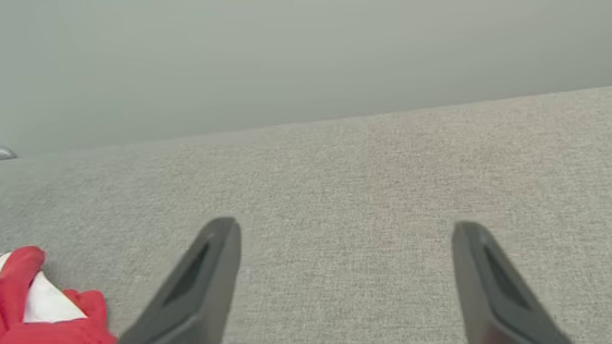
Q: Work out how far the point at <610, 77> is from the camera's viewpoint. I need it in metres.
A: 0.595
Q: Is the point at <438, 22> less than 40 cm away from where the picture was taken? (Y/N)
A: N.
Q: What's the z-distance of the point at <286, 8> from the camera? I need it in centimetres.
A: 62.9
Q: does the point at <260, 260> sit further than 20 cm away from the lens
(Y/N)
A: Y.
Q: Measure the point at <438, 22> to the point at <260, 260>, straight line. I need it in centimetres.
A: 40.1
